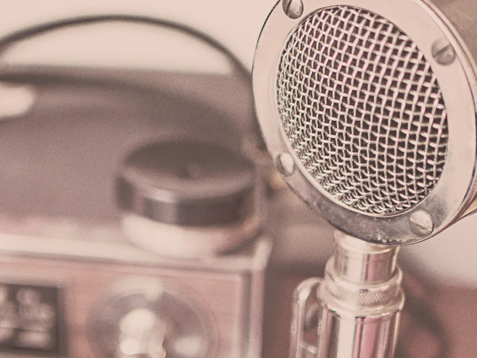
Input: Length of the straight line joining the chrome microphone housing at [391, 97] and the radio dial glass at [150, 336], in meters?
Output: 0.211 m
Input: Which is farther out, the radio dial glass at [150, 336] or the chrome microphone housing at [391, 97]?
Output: the radio dial glass
